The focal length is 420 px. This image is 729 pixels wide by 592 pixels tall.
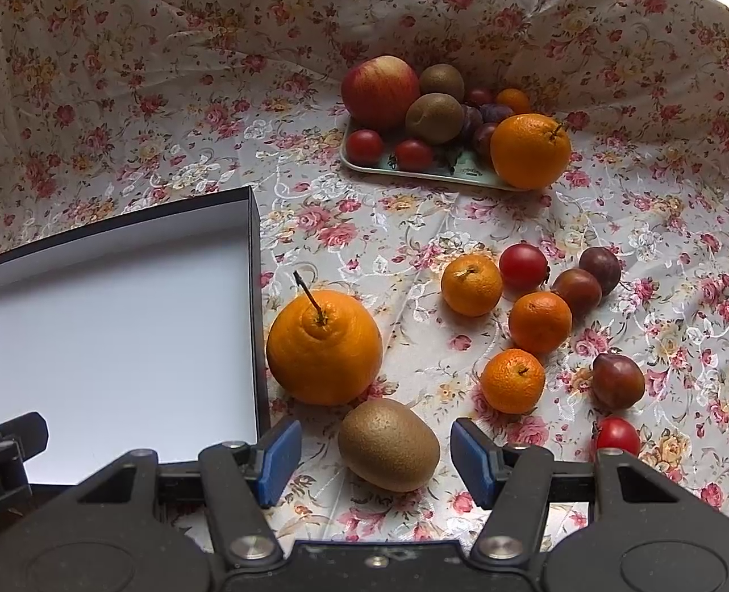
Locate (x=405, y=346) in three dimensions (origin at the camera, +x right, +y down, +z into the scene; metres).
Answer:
(0.027, 0.033, 0.277)

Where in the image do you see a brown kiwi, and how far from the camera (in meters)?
(389, 444), 0.201 meters

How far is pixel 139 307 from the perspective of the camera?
29.6 cm

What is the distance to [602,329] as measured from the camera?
0.908 feet

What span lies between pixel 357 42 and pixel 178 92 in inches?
7.88

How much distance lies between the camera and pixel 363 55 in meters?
0.40

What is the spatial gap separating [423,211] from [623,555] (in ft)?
1.03

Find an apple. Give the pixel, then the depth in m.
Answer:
[380,92], 0.343 m

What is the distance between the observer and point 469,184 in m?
0.36

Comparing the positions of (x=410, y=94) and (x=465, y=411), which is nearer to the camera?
(x=465, y=411)

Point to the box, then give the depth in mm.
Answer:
(255, 268), 280 mm

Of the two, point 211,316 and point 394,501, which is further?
point 211,316

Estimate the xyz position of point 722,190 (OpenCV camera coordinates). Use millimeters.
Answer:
(426, -136, 362)

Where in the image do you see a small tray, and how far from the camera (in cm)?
[442, 171], 36.5 cm

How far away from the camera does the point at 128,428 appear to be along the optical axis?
0.814 ft

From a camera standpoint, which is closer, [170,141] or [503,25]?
[503,25]

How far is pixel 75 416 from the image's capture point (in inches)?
9.89

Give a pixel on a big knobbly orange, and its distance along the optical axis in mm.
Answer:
(324, 342), 215 mm

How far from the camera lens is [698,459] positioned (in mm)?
219

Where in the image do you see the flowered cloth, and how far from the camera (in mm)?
(141, 92), 384 mm

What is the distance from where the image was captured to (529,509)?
62mm

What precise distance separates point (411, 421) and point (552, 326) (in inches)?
4.32

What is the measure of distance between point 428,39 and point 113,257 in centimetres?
36.6
